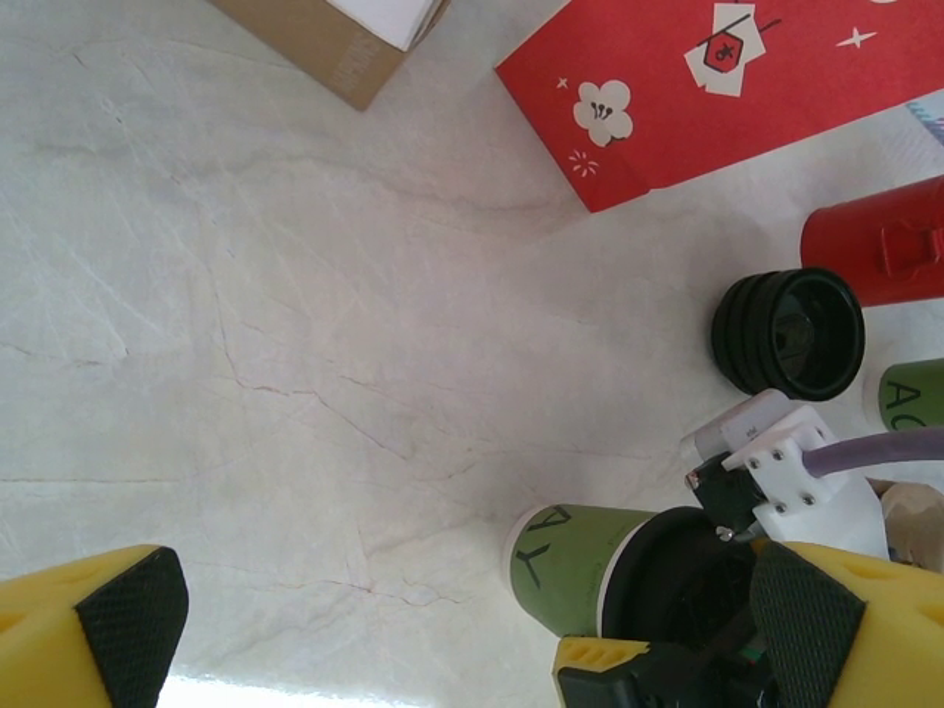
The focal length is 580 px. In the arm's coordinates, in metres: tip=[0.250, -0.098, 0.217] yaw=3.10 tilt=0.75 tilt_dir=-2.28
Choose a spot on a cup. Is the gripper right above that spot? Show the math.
Cup: pixel (583, 558)
Where the gripper would land: (247, 475)
Gap right in the image ≈ 0.133 m
Gap up in the image ≈ -0.038 m
Image right, in the arm's axes = (cos(yaw), sin(yaw)) = (cos(3.10), sin(3.10)) = (-0.999, 0.042)
Image up, in the arm's axes = (-sin(yaw), cos(yaw)) = (-0.042, -0.999)
Move = gap right · image right + gap up · image up = 0.133 · (-0.999, 0.042) + (-0.038) · (-0.042, -0.999) = (-0.131, 0.044) m
Goal = tip + move = (0.250, -0.098) + (-0.131, 0.044) = (0.119, -0.054) m
Length of the move = √((-0.131)² + 0.044²) = 0.138 m
Lined up (within 0.02 m)? 0.138 ≥ 0.02, so no
